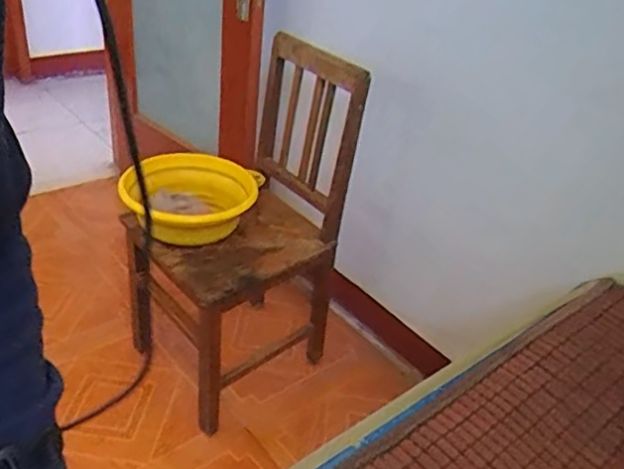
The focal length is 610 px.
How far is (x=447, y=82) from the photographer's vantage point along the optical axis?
3.360 ft

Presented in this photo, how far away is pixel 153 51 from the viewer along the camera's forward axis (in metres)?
2.04

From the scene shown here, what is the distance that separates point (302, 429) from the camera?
5.145 feet

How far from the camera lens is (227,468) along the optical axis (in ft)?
4.73

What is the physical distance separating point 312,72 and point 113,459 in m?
1.00

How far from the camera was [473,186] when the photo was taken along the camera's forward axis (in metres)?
1.19

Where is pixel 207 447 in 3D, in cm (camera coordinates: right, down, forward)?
(-25.3, 51.6, 146.8)

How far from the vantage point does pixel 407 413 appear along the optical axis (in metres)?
0.79

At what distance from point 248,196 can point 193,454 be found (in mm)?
629

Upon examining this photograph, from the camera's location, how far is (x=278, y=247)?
1.46 m

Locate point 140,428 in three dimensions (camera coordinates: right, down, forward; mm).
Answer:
(-415, 469, 1464)

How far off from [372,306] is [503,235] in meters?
0.69

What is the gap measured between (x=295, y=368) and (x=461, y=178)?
0.76 metres

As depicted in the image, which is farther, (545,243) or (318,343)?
(318,343)

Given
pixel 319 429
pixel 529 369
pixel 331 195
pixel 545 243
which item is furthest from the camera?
pixel 319 429

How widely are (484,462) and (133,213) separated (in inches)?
36.87

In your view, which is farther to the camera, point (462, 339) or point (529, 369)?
point (462, 339)

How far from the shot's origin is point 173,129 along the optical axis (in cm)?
206.6

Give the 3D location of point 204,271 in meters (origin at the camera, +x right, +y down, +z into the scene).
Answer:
(-0.246, 0.085, 1.388)

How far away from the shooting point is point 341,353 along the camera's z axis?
1.86 meters

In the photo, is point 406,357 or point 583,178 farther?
point 406,357

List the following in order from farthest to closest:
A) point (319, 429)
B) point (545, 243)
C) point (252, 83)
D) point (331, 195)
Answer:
point (252, 83)
point (319, 429)
point (331, 195)
point (545, 243)

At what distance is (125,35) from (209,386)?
132.5 cm
